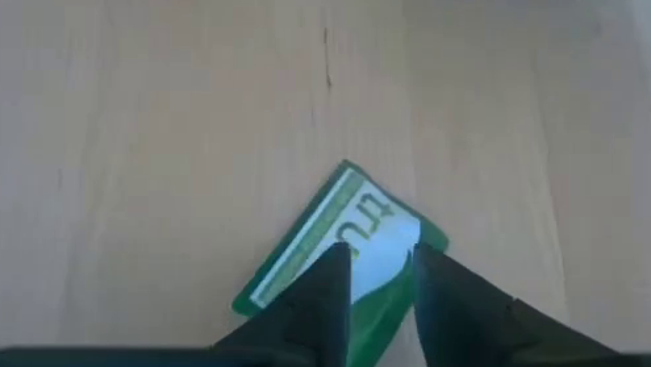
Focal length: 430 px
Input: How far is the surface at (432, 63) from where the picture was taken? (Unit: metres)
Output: 0.142 metres
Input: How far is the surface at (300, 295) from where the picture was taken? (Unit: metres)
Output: 0.073 metres
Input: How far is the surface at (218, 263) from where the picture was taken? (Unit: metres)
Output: 0.112 metres
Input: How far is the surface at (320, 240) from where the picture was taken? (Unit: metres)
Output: 0.117 metres
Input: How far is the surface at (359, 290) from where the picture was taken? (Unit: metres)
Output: 0.114 metres
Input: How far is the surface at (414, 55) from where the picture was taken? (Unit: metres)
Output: 0.142 metres
